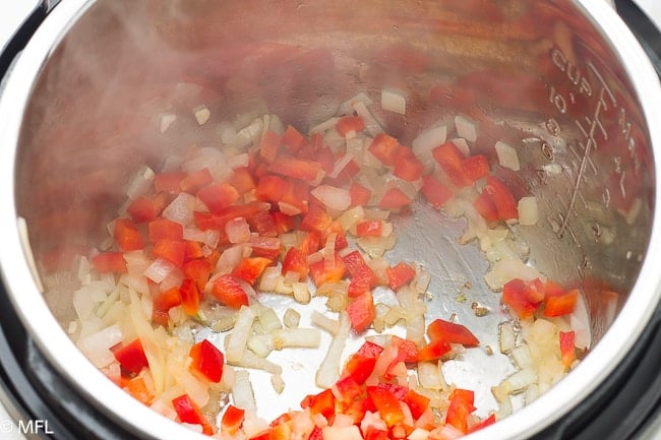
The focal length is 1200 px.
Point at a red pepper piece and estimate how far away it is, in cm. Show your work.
Location: (451, 333)
Opposite edges: (427, 326), (479, 341)
Size in pixels = √((479 - 427)² + (341 - 326)²) = 54 px
True size ≈ 2.2 cm
Depth = focal length × true size / size in pixels = 1200 × 2.2 / 54 = 48.9 cm
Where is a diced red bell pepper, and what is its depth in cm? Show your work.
Location: (296, 168)
Opposite edges: (269, 165), (322, 172)
Size in pixels = √((322 - 269)² + (172 - 165)²) = 53 px
True size ≈ 2.3 cm
Depth = focal length × true size / size in pixels = 1200 × 2.3 / 53 = 52.1 cm
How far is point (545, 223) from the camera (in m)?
0.502
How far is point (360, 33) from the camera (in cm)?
49.5
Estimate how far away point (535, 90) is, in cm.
47.9
